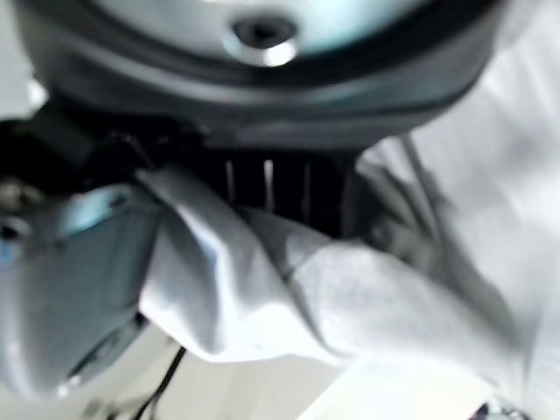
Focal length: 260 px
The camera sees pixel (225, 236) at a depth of 7.1 cm.
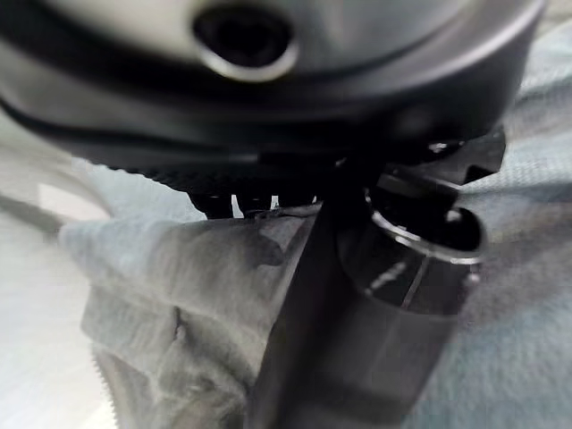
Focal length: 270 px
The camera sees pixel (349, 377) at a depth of 7.7 cm.
